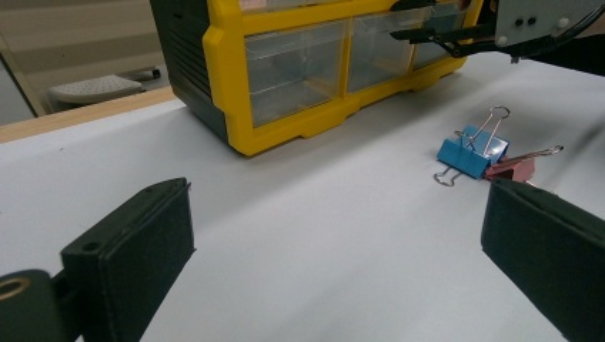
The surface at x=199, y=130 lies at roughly 0.329 m from the camera.
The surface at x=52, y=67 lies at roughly 0.924 m from the camera.
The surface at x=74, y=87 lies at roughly 1.053 m from the camera.
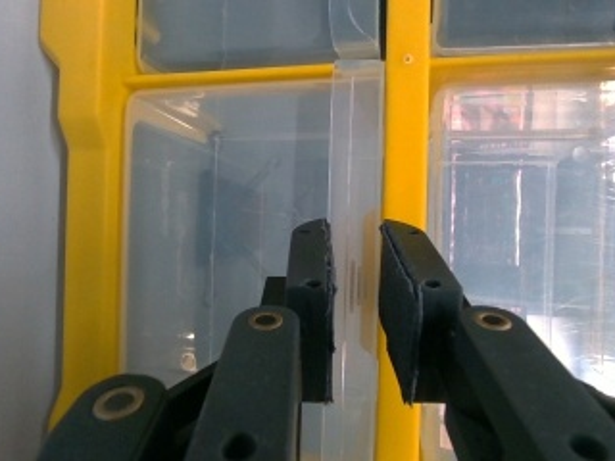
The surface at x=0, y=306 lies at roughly 0.121 m from the camera.
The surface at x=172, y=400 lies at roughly 0.061 m from the camera.
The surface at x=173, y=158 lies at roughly 0.145 m from the camera.
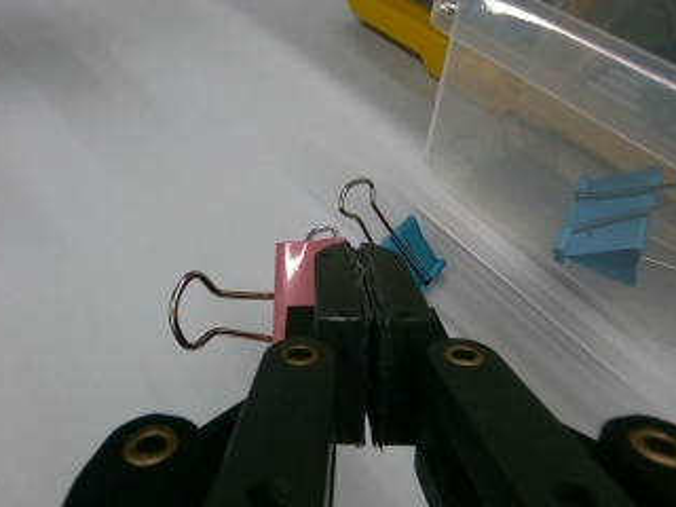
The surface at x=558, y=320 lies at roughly 0.185 m from the camera.
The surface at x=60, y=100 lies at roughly 0.252 m from the camera.
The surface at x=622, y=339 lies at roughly 0.181 m from the camera.
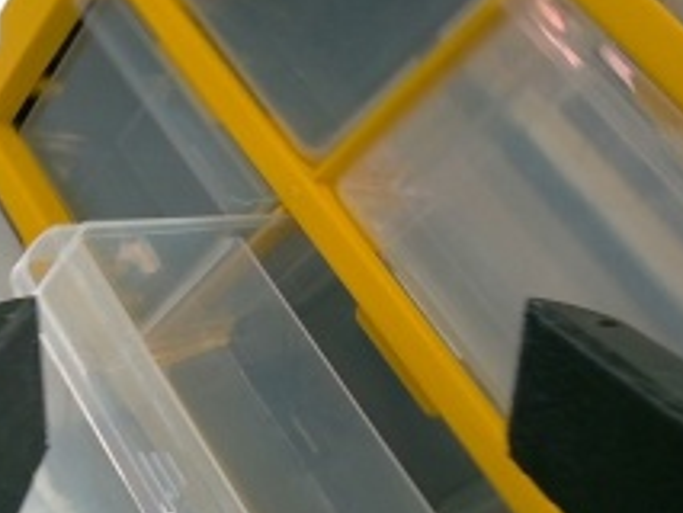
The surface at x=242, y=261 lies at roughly 0.206 m from the camera.
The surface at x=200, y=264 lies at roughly 0.210 m from the camera.
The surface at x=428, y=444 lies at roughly 0.218 m from the camera.
